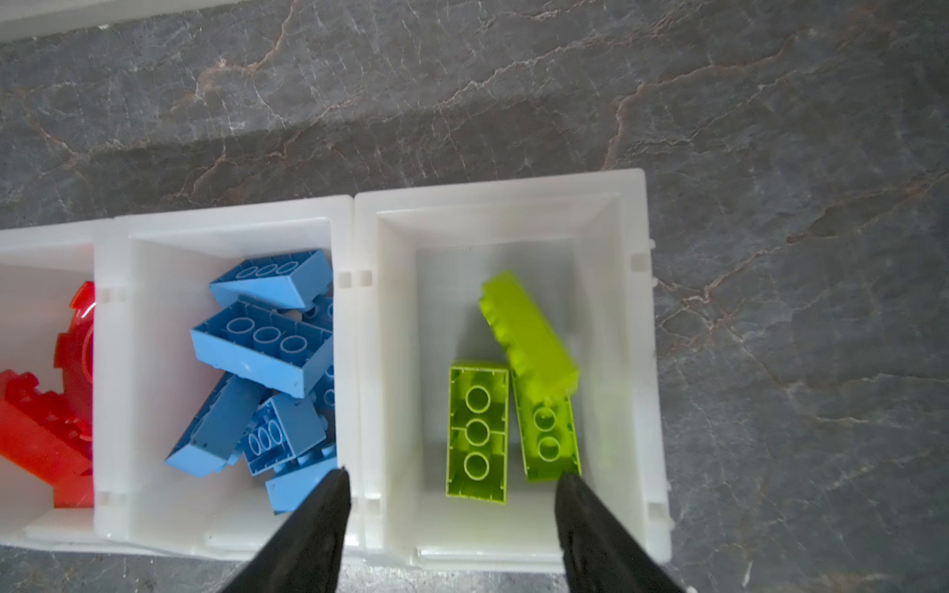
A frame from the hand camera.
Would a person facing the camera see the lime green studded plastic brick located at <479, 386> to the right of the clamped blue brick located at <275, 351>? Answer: no
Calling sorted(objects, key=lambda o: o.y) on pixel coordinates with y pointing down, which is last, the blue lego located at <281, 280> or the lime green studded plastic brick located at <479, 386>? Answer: the lime green studded plastic brick
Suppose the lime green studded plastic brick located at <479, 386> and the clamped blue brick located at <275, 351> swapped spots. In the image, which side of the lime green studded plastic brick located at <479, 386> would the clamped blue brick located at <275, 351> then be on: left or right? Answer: right
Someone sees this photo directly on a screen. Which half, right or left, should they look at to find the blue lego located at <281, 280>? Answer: left
